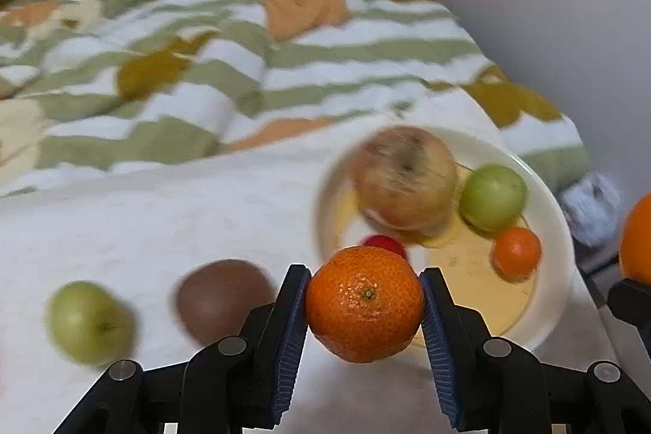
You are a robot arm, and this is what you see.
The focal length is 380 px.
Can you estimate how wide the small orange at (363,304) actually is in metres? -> 0.033 m
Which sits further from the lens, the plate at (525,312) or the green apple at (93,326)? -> The plate
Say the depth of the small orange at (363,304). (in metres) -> 0.093 m
